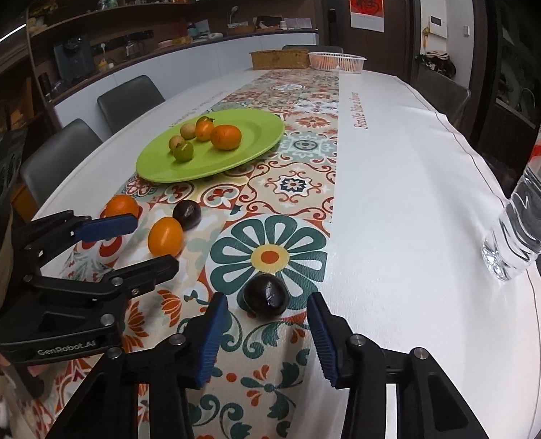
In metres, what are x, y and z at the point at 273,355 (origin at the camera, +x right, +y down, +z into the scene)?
(0.002, 0.081, 0.116)

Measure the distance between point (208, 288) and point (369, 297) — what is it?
11.5 cm

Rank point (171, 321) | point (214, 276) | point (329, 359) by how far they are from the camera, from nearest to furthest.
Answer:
point (329, 359), point (171, 321), point (214, 276)

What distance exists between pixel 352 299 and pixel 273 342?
6.0 centimetres

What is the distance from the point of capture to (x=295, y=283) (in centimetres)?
14.9

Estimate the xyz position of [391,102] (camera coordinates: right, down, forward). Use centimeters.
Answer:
(29.9, -29.9, 44.2)

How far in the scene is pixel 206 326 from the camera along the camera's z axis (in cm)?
8.3

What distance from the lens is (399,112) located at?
1.267 ft

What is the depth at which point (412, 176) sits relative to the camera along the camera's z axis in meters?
0.23

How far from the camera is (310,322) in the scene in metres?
0.10

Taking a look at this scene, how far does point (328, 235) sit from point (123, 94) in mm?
1201

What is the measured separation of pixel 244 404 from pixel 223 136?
0.880 ft

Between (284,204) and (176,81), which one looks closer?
(284,204)

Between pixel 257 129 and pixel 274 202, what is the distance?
0.15m

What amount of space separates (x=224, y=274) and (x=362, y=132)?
0.958ft

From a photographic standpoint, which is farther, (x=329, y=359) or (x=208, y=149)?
(x=208, y=149)

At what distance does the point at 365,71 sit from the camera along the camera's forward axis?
2.745 feet

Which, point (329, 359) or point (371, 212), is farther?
point (371, 212)

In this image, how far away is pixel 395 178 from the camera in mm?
224

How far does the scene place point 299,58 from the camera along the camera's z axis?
0.78 meters

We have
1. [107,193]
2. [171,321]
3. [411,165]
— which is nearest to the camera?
[171,321]

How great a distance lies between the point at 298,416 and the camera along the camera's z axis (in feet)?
0.29

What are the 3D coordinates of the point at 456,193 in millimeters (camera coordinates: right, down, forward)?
(229, -38, 203)
